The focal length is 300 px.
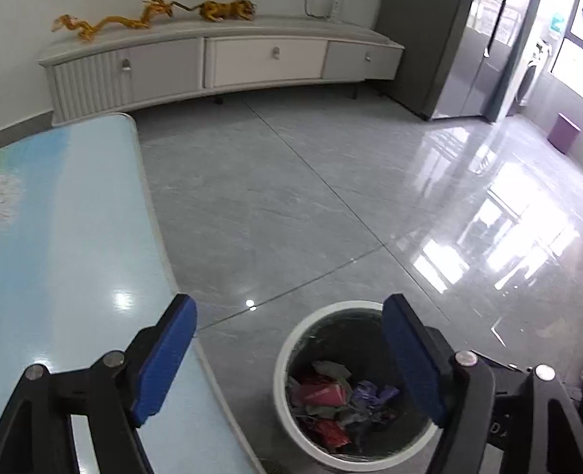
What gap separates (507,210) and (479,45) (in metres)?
1.021

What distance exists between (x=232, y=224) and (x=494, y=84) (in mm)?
2196

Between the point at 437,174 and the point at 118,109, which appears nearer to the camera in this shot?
the point at 118,109

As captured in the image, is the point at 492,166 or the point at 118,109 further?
the point at 492,166

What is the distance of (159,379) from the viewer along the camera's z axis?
78mm

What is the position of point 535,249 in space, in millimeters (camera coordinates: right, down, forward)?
(1084, 79, 1025)

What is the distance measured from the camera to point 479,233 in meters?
1.011

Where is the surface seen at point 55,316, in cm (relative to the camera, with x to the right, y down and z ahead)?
(-16.0, 5.7, 15.5)

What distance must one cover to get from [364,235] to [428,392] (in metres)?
0.850

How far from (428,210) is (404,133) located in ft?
1.926

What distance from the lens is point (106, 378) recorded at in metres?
0.064

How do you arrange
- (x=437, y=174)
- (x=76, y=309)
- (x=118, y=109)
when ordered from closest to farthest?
(x=76, y=309), (x=118, y=109), (x=437, y=174)

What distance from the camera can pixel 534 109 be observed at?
2.512 m

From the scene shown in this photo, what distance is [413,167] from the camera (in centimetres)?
122.2

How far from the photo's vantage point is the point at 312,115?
135.7 centimetres

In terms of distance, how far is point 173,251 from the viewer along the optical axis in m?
0.745

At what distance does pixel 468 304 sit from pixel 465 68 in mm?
1420

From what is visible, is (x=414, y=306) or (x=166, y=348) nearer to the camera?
(x=166, y=348)

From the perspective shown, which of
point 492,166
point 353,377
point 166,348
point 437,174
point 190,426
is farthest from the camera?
point 492,166

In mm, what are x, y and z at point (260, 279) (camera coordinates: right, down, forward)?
(-75, 106, 740)

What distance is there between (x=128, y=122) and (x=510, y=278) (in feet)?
3.905

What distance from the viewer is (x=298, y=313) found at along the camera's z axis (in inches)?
27.40

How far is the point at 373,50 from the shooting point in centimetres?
136.5
